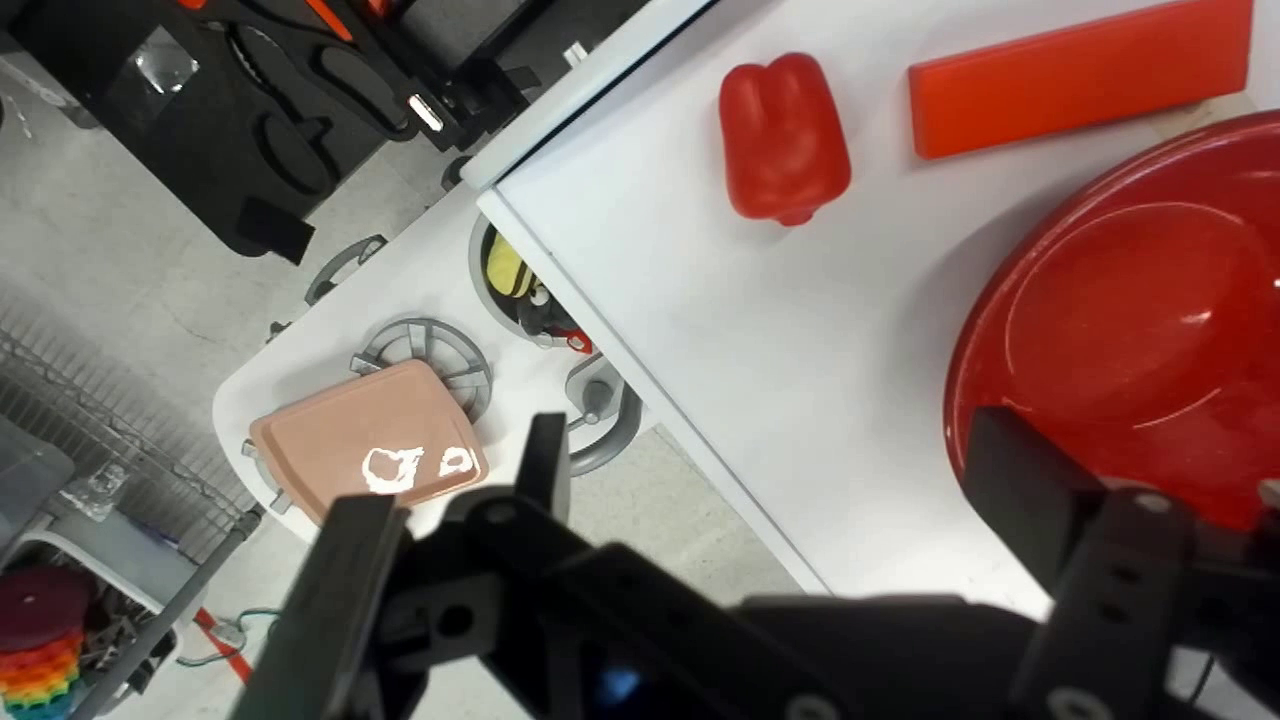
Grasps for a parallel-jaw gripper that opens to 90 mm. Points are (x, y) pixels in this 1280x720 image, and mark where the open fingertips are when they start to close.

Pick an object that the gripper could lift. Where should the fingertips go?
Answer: [[690, 151], [872, 126]]

